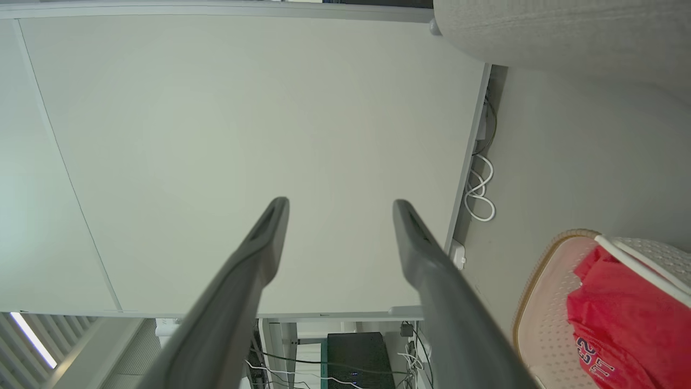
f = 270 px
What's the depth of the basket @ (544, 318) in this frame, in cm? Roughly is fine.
46

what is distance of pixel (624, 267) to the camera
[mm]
313

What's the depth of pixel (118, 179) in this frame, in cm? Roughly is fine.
74

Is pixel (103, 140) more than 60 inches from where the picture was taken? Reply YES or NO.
NO.

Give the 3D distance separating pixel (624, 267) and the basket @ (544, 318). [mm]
202

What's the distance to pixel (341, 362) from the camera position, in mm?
1966

